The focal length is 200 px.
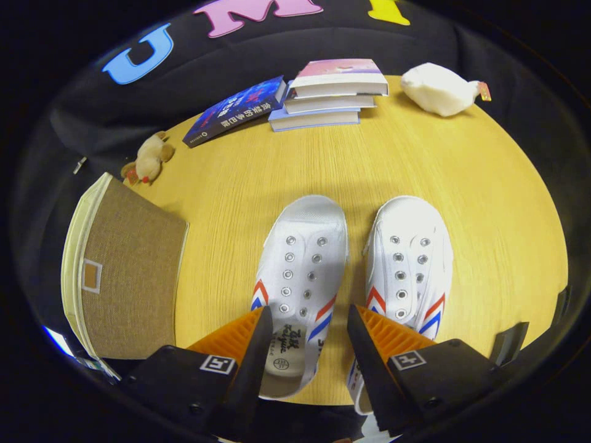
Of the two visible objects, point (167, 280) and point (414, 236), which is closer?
point (414, 236)

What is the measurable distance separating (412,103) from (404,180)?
0.846 feet

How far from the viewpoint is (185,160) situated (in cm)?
41.9

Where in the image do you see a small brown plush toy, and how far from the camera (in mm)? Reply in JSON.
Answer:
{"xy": [148, 160], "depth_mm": 409}

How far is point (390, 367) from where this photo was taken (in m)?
0.056

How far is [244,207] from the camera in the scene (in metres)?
0.286

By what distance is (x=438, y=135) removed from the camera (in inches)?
9.65

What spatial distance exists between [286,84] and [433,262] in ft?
1.654

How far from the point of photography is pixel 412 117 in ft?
0.914

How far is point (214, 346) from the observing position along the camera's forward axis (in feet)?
0.271

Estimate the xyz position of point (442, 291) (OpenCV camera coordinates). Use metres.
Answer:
(0.125, 0.068, 0.129)

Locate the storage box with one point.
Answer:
[126, 277]

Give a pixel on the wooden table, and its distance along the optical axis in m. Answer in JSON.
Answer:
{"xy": [465, 184], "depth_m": 0.195}

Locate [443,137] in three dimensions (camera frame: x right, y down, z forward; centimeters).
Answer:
(24.0, -16.5, 24.0)

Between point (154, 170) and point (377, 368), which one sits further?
point (154, 170)

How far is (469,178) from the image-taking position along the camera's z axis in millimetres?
196

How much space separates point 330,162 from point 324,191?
2.27 inches

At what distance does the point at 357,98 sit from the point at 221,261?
354 mm

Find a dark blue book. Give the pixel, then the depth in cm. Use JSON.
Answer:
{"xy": [234, 111], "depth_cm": 34.3}

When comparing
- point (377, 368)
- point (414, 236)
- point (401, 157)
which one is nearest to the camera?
point (377, 368)

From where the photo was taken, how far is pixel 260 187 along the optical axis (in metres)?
0.291

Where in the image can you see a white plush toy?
(437,89)
